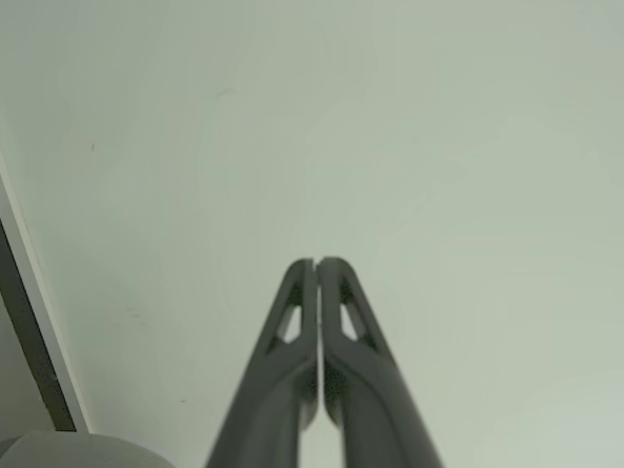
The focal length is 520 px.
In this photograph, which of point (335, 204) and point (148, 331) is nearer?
point (335, 204)

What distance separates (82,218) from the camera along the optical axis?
2.329 feet

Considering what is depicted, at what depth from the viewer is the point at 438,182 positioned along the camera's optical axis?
0.670 metres

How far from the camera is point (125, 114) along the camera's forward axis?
2.068 ft

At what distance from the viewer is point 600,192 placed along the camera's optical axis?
0.669m

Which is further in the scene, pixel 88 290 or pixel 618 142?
pixel 88 290

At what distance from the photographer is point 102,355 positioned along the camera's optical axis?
84.8 cm

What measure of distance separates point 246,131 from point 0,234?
1.288 ft

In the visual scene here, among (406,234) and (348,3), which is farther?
(406,234)

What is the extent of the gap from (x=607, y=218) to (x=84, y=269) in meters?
0.743

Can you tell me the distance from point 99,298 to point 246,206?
0.289 meters

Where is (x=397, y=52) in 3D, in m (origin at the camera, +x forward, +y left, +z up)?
(0.587, -0.098, 0.209)

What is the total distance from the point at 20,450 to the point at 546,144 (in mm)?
777

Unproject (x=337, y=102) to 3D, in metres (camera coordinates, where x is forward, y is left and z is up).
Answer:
(0.618, -0.031, 0.159)

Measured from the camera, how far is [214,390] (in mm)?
880

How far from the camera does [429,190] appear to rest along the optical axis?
26.64 inches

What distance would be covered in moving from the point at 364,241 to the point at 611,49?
37.5cm

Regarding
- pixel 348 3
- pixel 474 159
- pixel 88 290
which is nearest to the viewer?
pixel 348 3

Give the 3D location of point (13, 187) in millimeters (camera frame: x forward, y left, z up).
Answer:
(689, 409, 64)

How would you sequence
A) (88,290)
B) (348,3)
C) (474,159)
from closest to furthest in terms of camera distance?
1. (348,3)
2. (474,159)
3. (88,290)

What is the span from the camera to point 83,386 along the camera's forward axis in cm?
88.8

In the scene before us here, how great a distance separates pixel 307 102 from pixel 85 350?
56.1 centimetres

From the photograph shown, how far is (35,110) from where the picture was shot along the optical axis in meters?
0.631
